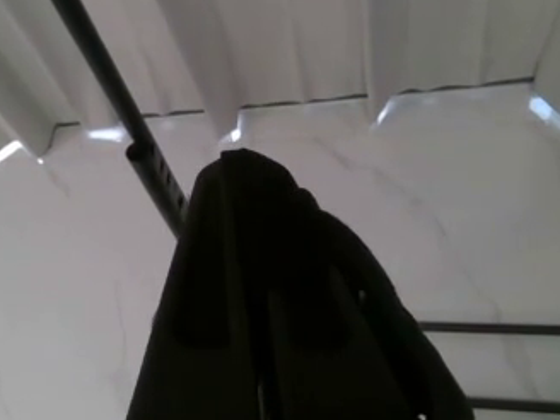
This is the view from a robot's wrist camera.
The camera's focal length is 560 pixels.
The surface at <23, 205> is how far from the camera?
1.5 m
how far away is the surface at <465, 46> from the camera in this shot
1.4 m
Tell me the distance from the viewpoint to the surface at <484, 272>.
1.2 m
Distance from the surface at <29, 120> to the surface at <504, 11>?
1.2 m
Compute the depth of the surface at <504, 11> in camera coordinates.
1.3 m
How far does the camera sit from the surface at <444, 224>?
1.3 m
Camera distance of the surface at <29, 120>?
1.5 m
